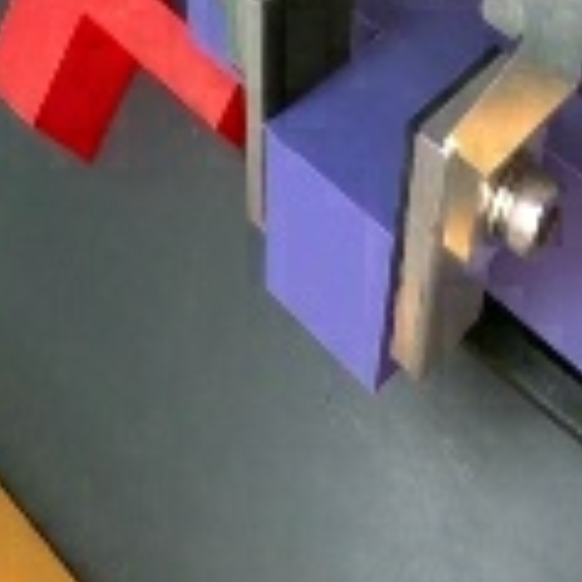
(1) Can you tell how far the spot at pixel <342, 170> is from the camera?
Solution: 5.7 inches
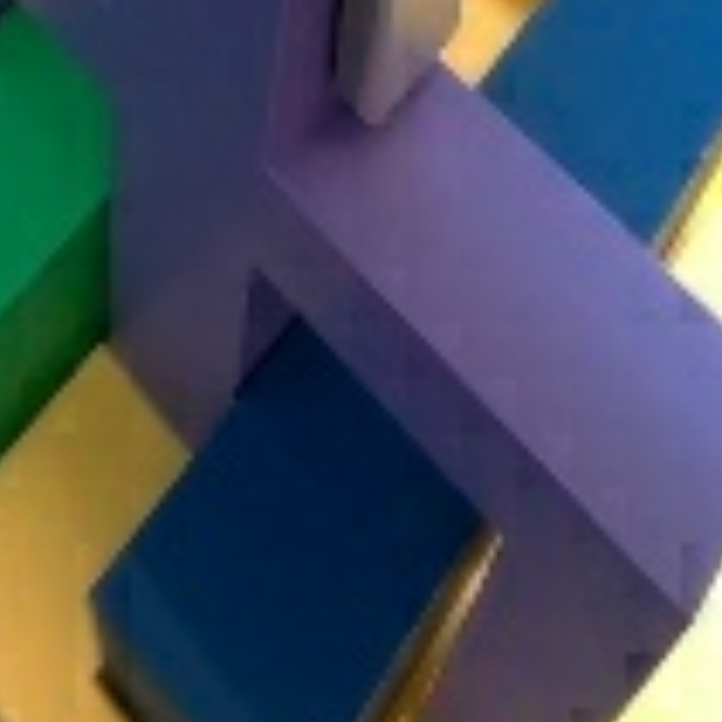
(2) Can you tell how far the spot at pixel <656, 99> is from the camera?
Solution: 7.9 inches
